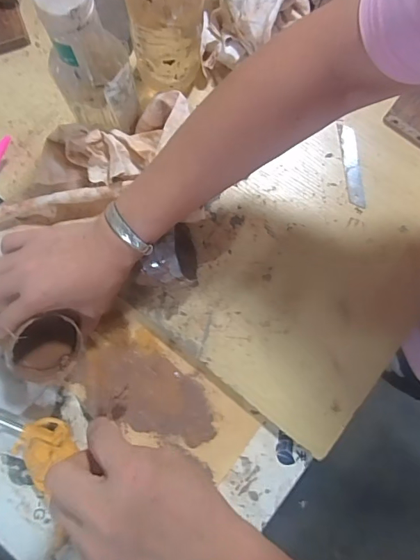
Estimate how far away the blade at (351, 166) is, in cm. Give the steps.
Edge pixels: (344, 123), (359, 210)
Physical size ≈ 9.9 cm
Size in the image = √((359 - 344)² + (210 - 123)²) = 88 px
Focal length ≈ 430 px
Distance from the camera = focal length · physical size / size in the image = 430 · 9.9 / 88 = 48.4 cm
